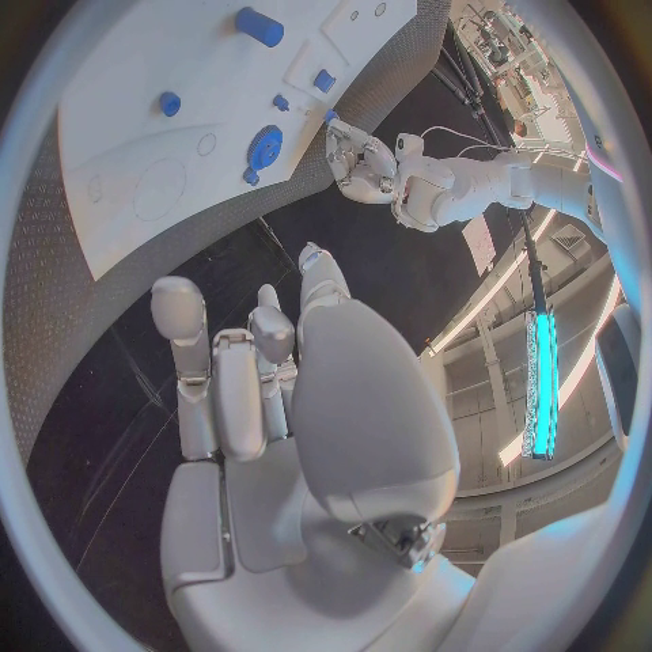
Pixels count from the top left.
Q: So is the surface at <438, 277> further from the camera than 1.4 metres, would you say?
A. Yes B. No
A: B
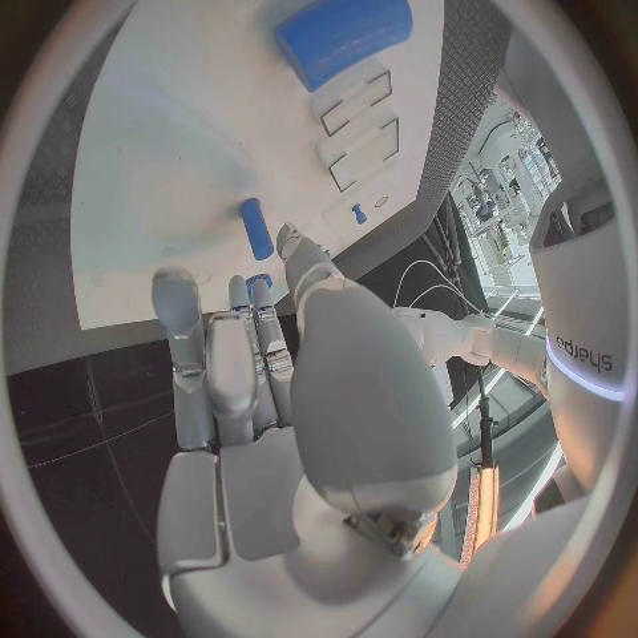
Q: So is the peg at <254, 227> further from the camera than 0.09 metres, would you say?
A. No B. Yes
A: B
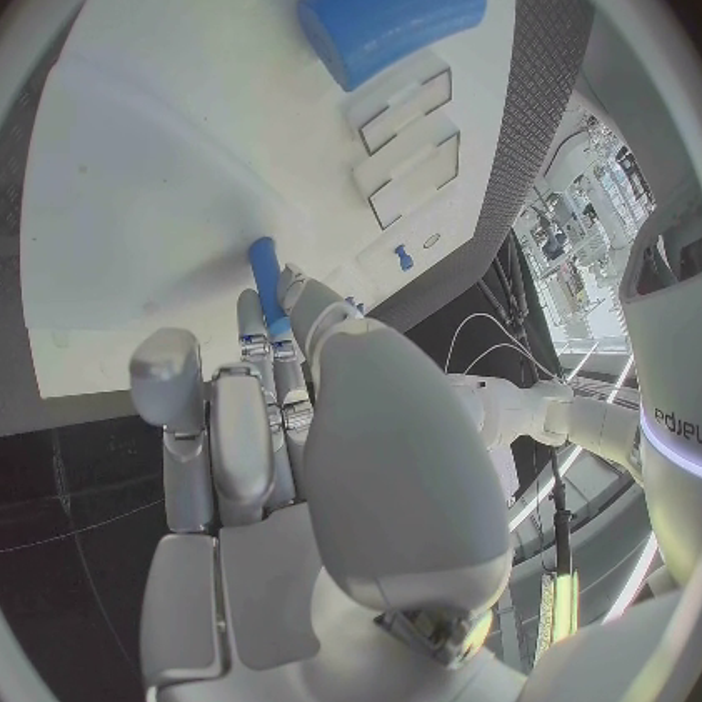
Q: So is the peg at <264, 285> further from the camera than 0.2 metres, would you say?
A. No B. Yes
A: A
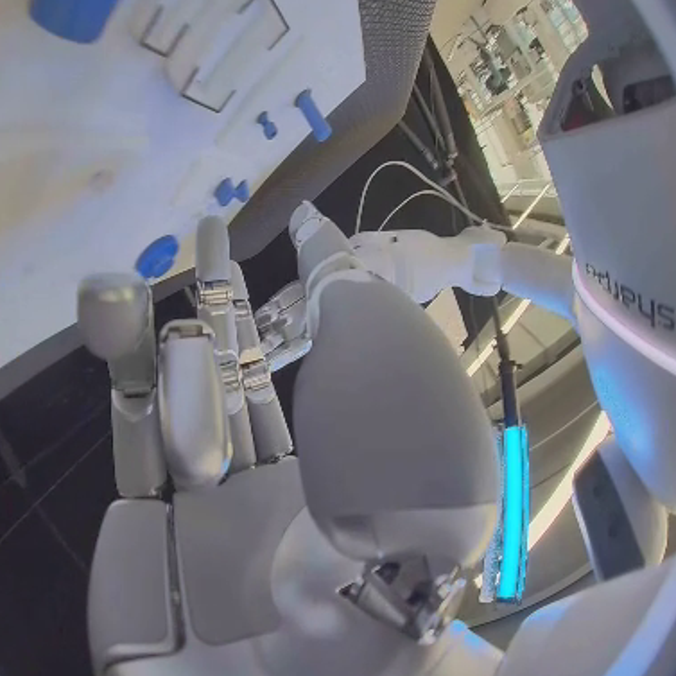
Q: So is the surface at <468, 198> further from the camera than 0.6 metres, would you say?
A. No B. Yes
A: B
